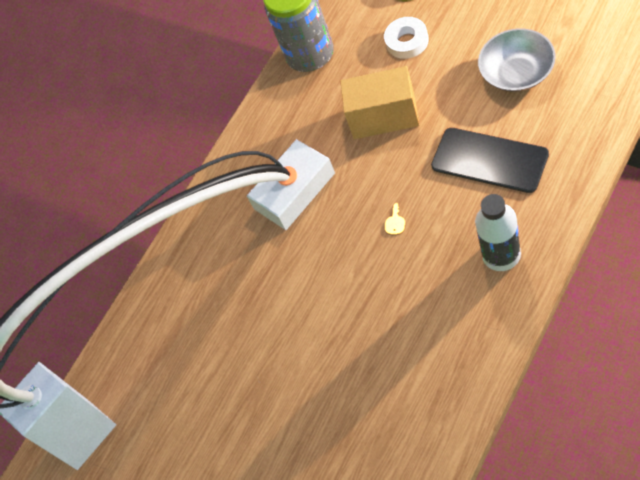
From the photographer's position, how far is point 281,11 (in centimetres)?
147.7

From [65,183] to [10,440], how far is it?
720mm

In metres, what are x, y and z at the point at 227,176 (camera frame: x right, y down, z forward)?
(-0.123, -0.084, 1.362)

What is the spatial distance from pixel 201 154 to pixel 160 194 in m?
1.49

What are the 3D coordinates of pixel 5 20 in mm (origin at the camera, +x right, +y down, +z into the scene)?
(-967, -675, 3160)

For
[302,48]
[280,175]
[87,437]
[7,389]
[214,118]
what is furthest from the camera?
[214,118]

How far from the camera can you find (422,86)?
1.54 meters

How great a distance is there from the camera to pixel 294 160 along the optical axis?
1.47 m

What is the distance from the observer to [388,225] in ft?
4.71

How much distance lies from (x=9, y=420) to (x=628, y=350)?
143.1cm

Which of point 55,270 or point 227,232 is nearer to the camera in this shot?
point 55,270

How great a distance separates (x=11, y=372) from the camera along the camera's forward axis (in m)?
2.56

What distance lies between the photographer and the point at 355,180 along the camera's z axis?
1.49 m

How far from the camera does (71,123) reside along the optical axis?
2901 mm

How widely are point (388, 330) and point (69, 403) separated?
0.42m

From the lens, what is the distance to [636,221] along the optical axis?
2.37 m

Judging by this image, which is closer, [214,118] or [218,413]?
[218,413]

